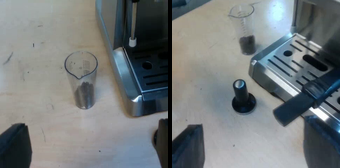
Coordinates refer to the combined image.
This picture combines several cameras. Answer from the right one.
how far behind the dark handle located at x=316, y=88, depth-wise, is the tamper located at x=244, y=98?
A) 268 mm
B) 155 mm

B

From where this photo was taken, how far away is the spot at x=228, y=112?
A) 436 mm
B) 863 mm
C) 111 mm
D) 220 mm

A

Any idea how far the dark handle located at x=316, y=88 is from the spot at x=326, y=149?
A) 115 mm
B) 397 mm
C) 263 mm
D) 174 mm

D

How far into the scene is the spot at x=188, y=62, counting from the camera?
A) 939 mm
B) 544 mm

B

